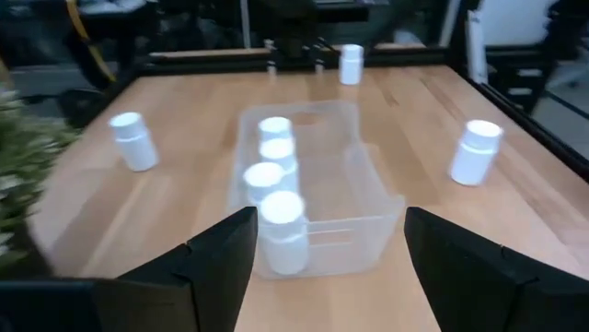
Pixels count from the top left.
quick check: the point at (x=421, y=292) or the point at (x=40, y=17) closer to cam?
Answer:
The point at (x=421, y=292)
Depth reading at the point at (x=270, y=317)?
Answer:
247 millimeters
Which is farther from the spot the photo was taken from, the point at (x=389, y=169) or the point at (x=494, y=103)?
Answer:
The point at (x=494, y=103)
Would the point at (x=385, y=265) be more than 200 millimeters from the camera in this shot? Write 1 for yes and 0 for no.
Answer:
1
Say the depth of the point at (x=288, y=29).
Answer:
639 millimeters
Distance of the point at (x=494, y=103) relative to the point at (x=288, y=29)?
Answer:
435 millimeters
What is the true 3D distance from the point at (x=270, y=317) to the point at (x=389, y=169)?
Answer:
247 millimeters
